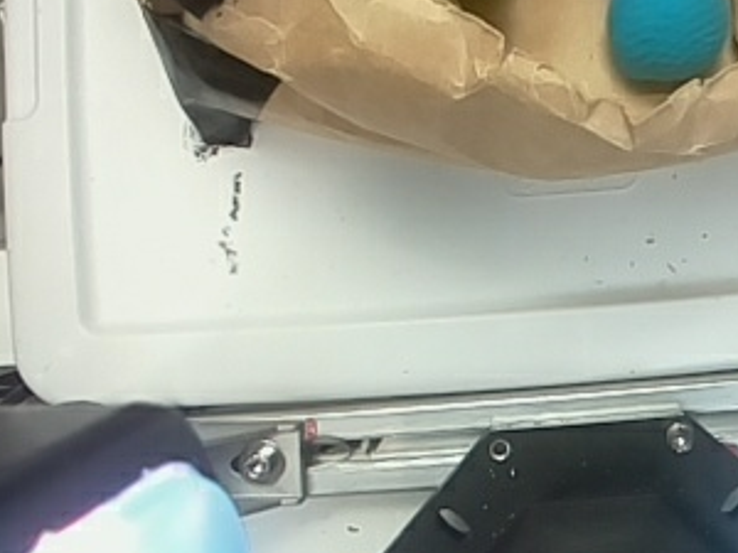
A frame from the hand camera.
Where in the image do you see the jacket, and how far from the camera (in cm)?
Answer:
No jacket in view, so I can't say.
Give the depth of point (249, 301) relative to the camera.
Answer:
30.5 centimetres.
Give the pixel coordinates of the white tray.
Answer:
(562, 254)
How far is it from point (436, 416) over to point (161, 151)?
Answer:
14.0 centimetres.
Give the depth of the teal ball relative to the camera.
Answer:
24.5 centimetres.
